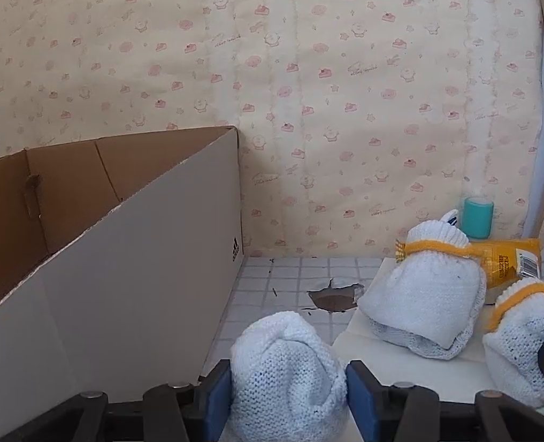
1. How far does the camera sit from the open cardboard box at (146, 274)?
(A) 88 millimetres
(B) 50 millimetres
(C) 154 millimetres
(C)
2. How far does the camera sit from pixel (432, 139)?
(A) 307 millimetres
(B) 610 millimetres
(A)
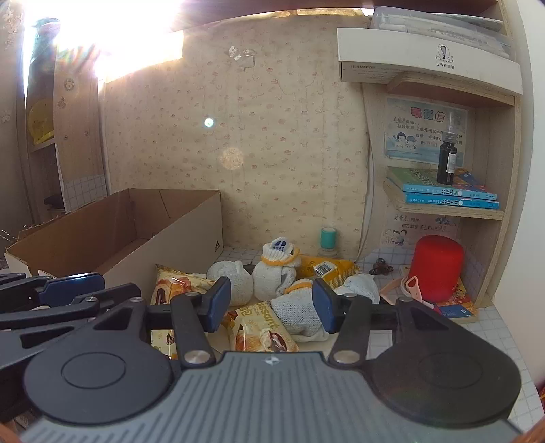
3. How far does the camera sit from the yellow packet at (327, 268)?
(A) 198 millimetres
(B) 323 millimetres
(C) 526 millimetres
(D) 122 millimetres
(B)
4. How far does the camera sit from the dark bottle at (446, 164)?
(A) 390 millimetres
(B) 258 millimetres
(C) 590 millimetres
(B)
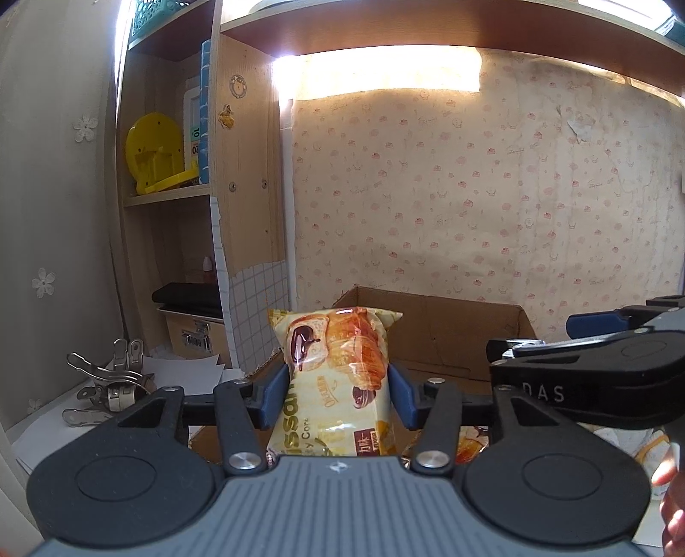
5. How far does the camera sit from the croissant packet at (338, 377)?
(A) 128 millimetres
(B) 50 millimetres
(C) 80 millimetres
(A)
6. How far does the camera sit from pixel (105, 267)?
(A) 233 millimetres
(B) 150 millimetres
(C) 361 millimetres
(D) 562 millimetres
(C)
